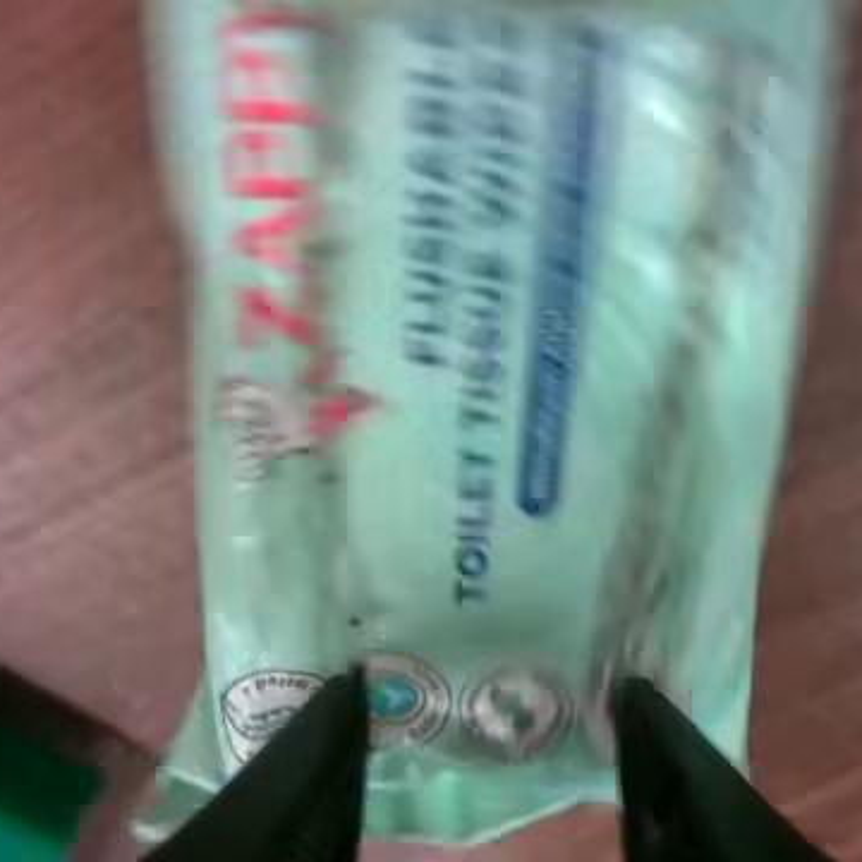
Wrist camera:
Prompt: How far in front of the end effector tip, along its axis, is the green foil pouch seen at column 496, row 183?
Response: 3.0 cm

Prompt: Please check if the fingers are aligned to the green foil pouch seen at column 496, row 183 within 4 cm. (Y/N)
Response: N

